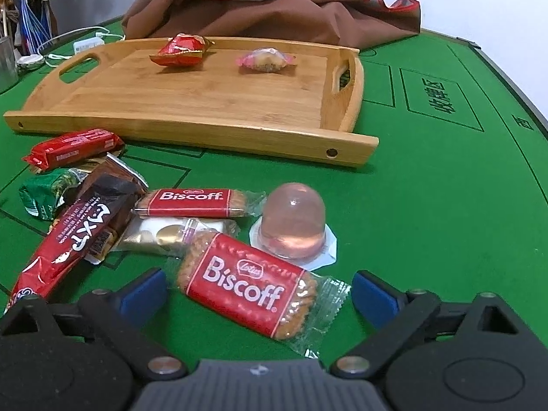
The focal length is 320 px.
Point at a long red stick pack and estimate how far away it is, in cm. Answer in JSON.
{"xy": [69, 247], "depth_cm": 15.0}
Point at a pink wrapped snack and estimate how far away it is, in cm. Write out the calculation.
Position in the image: (266, 61)
Opposite edges: (241, 58), (290, 61)
Size in pixels = √((290 - 241)² + (61 - 58)²) = 49 px
Actual size ≈ 5.4 cm
Distance from the camera = focal length · actual size / size in pixels = 320 · 5.4 / 49 = 35.3 cm
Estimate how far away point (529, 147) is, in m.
0.28
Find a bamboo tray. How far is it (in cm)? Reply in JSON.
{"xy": [221, 109], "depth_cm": 28.2}
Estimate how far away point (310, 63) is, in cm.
37.9
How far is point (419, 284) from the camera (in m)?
0.16
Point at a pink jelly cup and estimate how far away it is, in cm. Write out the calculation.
Position in the image: (294, 221)
Opposite edges: (262, 209), (326, 235)
Size in pixels = √((326 - 262)² + (235 - 209)²) = 69 px
Actual size ≈ 3.6 cm
Distance from the camera = focal length · actual size / size in pixels = 320 · 3.6 / 69 = 16.7 cm
